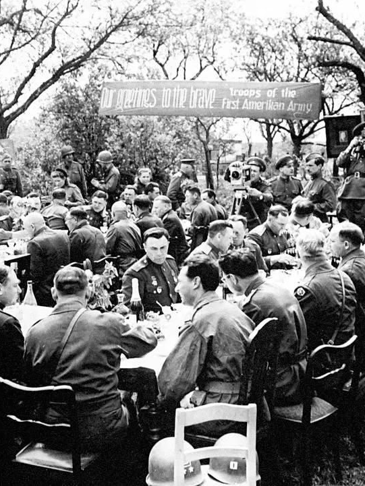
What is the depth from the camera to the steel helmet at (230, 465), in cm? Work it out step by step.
Edge pixels: (229, 433), (229, 484)
Actual span parallel to the image plane ~ 26.1 cm
Span in the image = 484 - 433 = 51 px
Focal length ~ 600 px
Depth = focal length * actual span / span in the image = 600 * 26.1 / 51 = 307.1 cm
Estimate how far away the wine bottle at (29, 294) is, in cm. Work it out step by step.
Edge pixels: (28, 280), (34, 305)
Actual span parallel to the image plane ~ 21.7 cm
Span in the image = sqrt((34 - 28)**2 + (305 - 280)**2) = 26 px
Depth = focal length * actual span / span in the image = 600 * 21.7 / 26 = 500.8 cm
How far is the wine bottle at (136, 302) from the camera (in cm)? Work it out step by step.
Edge pixels: (132, 278), (139, 321)
Actual span parallel to the image plane ~ 33.2 cm
Span in the image = sqrt((139 - 132)**2 + (321 - 278)**2) = 44 px
Depth = focal length * actual span / span in the image = 600 * 33.2 / 44 = 452.7 cm
